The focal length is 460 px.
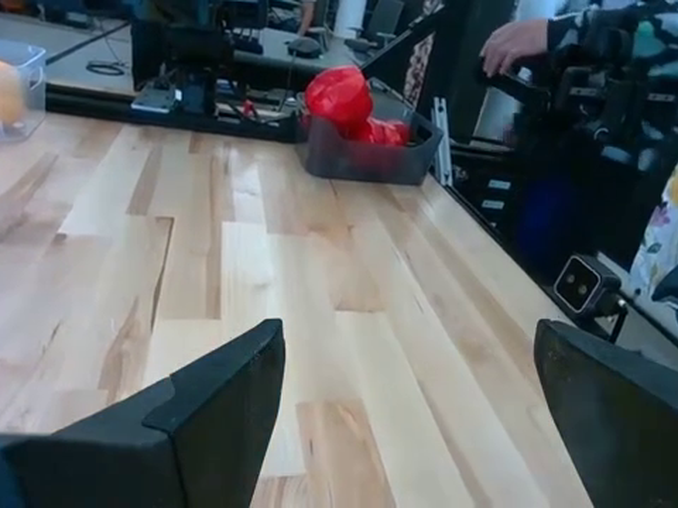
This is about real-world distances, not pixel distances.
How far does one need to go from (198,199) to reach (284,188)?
0.112m

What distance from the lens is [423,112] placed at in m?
0.762

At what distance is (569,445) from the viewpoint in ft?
0.287

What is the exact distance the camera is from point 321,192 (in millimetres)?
584

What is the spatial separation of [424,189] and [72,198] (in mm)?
435

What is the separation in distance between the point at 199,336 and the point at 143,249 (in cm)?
12.2

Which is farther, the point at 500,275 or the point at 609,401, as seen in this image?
the point at 500,275

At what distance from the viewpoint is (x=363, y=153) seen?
0.617 m

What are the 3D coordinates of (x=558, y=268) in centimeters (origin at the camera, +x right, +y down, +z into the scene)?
(25.0, 1.7, 50.1)

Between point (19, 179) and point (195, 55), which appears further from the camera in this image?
point (195, 55)

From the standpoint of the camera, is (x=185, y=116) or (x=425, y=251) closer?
(x=425, y=251)

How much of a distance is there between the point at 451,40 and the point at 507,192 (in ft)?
1.015

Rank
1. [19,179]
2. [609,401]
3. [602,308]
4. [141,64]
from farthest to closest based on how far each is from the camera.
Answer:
[141,64]
[19,179]
[602,308]
[609,401]

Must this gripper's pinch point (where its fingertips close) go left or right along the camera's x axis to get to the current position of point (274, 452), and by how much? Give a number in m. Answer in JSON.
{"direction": "left", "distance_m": 0.053}

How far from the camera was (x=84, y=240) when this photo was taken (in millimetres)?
397

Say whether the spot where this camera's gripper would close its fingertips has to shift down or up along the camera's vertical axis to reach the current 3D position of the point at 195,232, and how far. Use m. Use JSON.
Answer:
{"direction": "up", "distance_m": 0.041}

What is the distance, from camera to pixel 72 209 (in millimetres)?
437

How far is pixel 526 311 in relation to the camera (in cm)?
42.4

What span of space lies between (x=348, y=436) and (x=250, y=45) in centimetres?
95.5

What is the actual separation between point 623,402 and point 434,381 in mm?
260

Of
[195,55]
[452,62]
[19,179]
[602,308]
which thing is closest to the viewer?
[602,308]

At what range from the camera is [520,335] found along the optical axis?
15.34 inches

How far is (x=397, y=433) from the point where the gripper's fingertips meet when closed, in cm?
19.1

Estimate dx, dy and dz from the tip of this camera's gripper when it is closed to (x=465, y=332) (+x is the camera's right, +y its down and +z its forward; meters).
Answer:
(0.089, 0.046, 0.271)

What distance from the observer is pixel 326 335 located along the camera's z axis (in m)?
0.346

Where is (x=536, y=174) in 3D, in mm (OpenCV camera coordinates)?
(383, -155, 863)

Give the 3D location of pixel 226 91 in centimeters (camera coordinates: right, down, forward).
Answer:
(-19.8, -29.0, 83.0)
